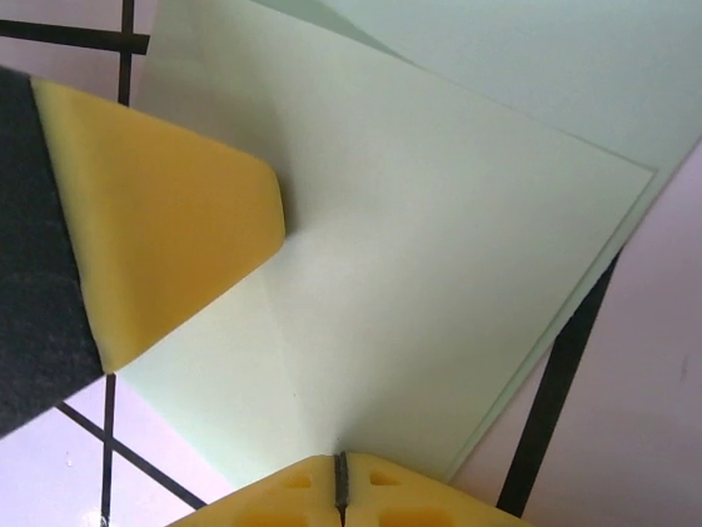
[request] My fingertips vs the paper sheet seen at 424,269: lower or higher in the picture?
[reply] Lower
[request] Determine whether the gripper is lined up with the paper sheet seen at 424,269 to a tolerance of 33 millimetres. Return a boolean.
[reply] False
